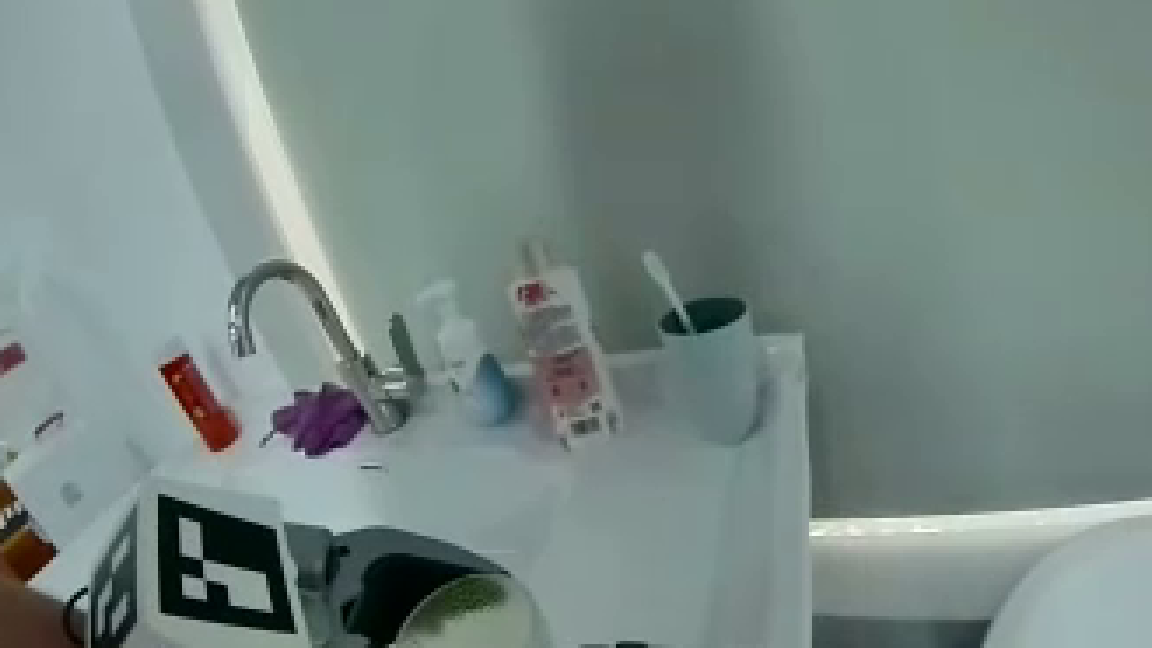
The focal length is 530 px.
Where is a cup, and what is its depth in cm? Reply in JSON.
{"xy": [709, 369], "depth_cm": 44.4}
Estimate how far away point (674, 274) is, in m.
0.668
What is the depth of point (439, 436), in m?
0.636
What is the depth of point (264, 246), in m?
0.749
